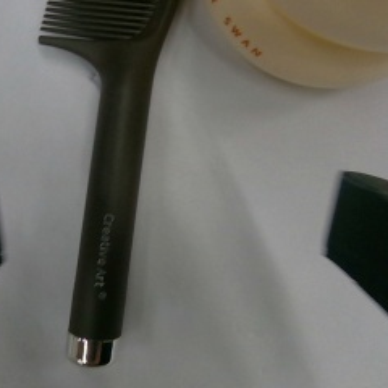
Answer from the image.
Prompt: does the cup at (322, 49) exceed 8 cm in distance from the camera
Response: Yes.

Prompt: Guess how far point (193, 296) is from the lens. A rough figure will do.
Response: About 14 cm.

Prompt: So how far away from us is point (246, 135) in this picture? A rough figure will do.
Response: About 15 cm.

Prompt: What is the depth value of point (379, 194)? A rough figure will do.
Response: About 8 cm.

Prompt: What is the true 3D distance from the cup at (322, 49) to point (193, 296)? A rough figure will do.
Response: About 10 cm.

Prompt: how far between point (170, 93) and point (291, 133)
A rough figure will do.
Response: About 5 cm.

Prompt: Estimate the distance that separates point (246, 135) and point (380, 280). A rough figure will do.
Response: About 8 cm.

Prompt: Work out how far point (52, 167) is from the camera's viewpoint. A rough figure will do.
Response: About 13 cm.

